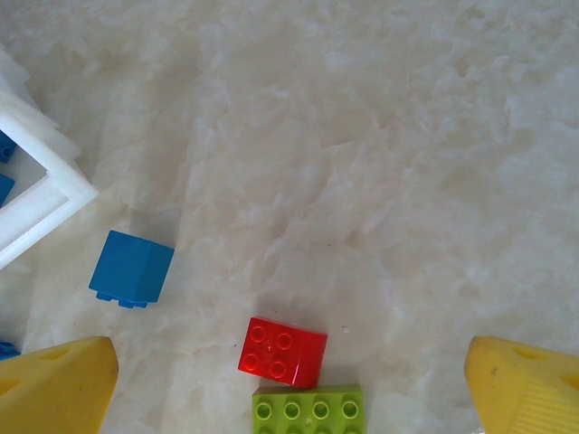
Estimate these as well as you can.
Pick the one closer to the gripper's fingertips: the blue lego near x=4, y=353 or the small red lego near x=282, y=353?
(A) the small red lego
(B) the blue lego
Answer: A
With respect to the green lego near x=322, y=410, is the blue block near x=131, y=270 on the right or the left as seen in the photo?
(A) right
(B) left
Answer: B
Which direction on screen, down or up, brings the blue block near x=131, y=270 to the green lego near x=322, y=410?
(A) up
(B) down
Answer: B
